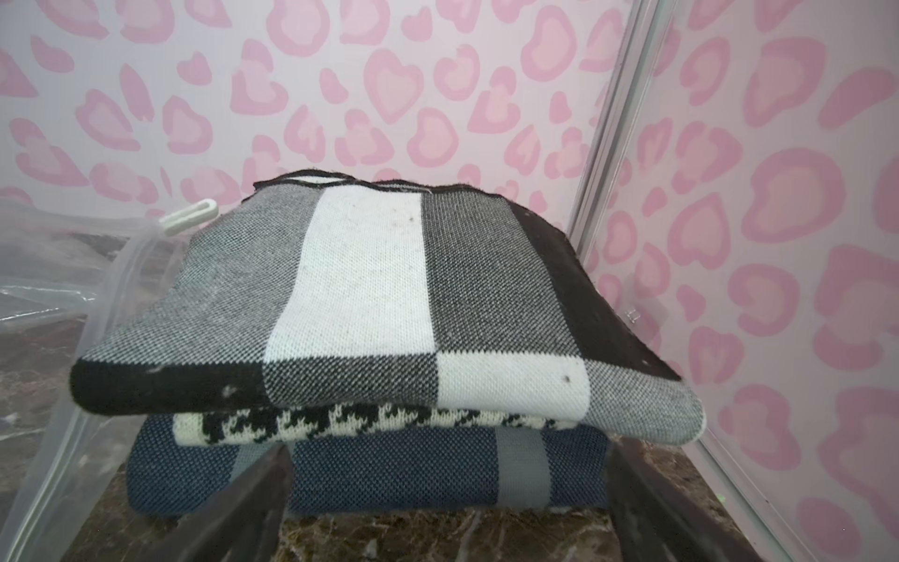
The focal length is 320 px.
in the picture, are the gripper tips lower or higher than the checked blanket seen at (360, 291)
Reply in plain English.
In the picture, the gripper tips appear lower than the checked blanket seen at (360, 291).

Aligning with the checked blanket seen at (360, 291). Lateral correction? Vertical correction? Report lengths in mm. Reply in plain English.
It needs 49 mm left and 4 mm up.

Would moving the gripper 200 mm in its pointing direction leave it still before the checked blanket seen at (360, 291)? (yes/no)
no

